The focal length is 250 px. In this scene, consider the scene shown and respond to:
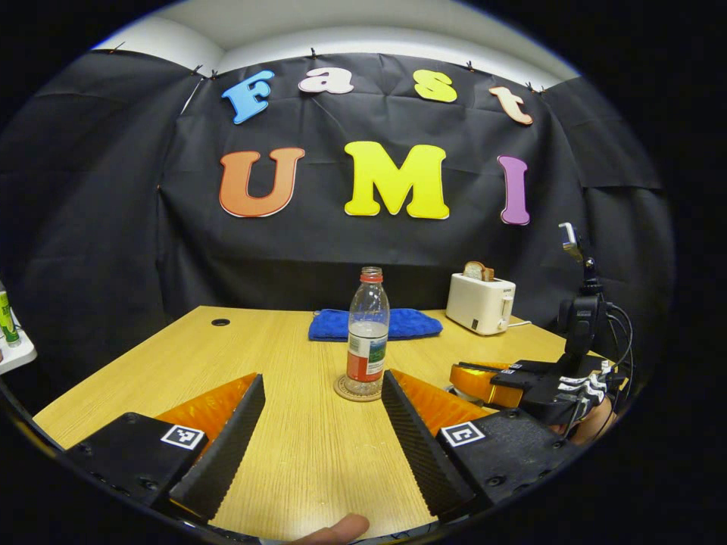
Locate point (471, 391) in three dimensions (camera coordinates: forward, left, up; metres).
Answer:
(0.251, -0.145, -0.169)

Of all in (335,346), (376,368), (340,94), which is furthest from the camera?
(340,94)

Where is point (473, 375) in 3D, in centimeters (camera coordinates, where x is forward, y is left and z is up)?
(25.9, -14.6, -14.5)

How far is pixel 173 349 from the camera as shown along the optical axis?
1.201ft

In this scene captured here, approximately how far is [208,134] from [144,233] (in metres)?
0.502

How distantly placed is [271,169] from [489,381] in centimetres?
85.7

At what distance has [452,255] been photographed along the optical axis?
30.15 inches

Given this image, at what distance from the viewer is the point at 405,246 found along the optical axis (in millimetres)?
754

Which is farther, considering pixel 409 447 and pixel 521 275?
pixel 521 275

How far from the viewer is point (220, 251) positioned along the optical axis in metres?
0.684

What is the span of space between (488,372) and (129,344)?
3.169 feet

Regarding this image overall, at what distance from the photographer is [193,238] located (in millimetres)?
663

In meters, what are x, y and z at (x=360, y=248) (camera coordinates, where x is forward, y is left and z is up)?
(0.743, 0.007, 0.084)

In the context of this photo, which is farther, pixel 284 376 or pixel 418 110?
pixel 418 110

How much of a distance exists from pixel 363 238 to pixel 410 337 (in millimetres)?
369

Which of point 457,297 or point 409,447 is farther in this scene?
point 457,297

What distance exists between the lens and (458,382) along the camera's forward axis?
27.6 centimetres

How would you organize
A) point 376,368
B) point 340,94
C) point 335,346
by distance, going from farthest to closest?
point 340,94 > point 335,346 > point 376,368

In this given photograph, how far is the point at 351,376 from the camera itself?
0.331 metres

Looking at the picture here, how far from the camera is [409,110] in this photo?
71.3cm

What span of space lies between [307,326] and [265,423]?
0.387 metres

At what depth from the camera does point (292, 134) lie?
2.329ft

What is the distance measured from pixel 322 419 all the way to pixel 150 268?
78.4 centimetres
